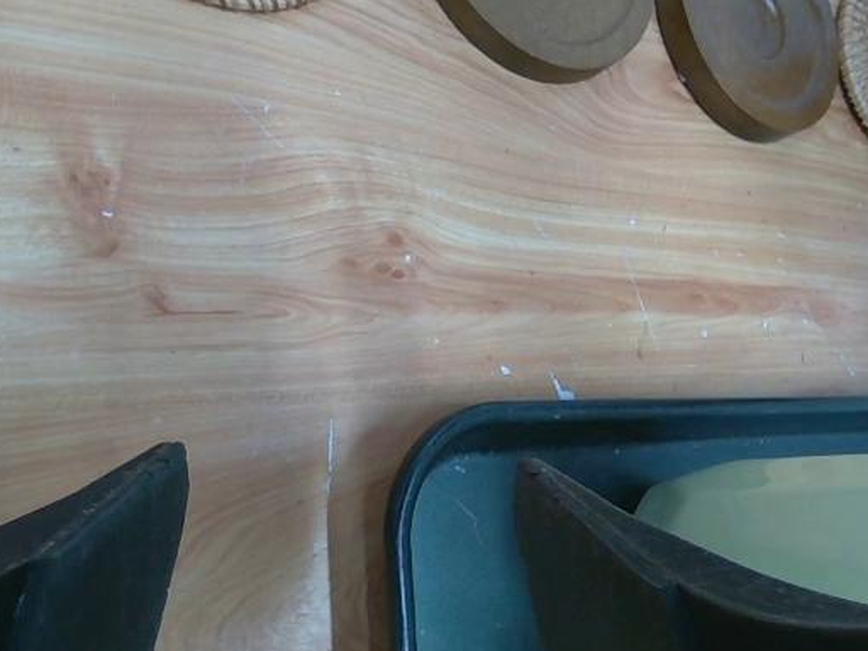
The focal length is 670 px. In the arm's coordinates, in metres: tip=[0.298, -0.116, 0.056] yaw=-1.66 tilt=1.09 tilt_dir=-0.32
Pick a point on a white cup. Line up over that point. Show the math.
White cup: pixel (782, 514)
Where the gripper would land: (284, 472)
Offset right in the image ≈ 0.121 m
Offset up in the image ≈ -0.008 m
Image right, in the arm's axes = (cos(yaw), sin(yaw)) = (cos(-1.66), sin(-1.66)) = (-0.089, -0.996)
Image up, in the arm's axes = (-sin(yaw), cos(yaw)) = (0.996, -0.089)
Move = offset right * image right + offset up * image up = 0.121 * (-0.089, -0.996) + (-0.008) * (0.996, -0.089) = (-0.019, -0.120) m
Goal = tip + move = (0.298, -0.116) + (-0.019, -0.120) = (0.279, -0.236) m
Distance to move = sqrt((-0.019)^2 + (-0.120)^2) = 0.121 m
Lined up already (within 0.02 m)? 0.121 >= 0.02, so no
